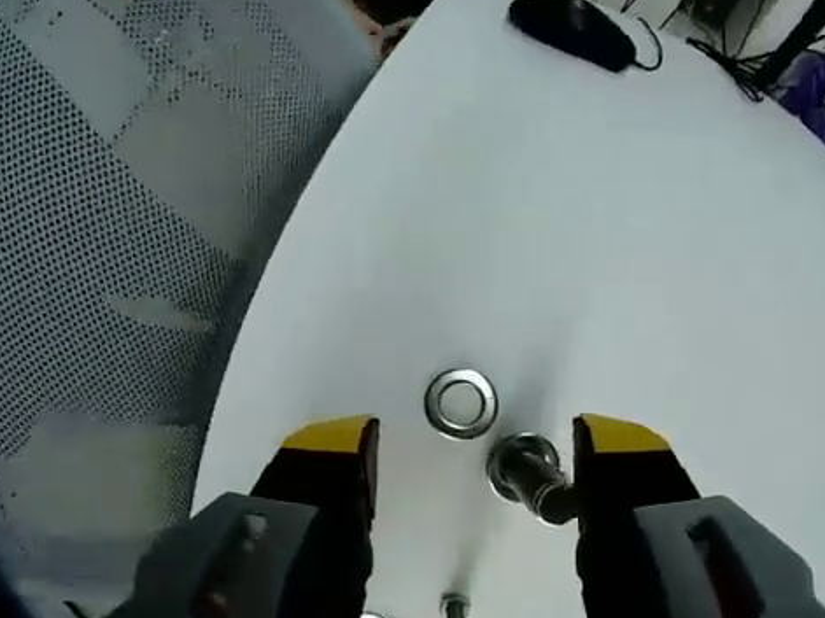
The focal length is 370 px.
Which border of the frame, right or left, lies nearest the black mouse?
Right
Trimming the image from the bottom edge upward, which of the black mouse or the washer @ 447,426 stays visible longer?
The black mouse
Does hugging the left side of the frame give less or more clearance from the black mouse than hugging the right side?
More
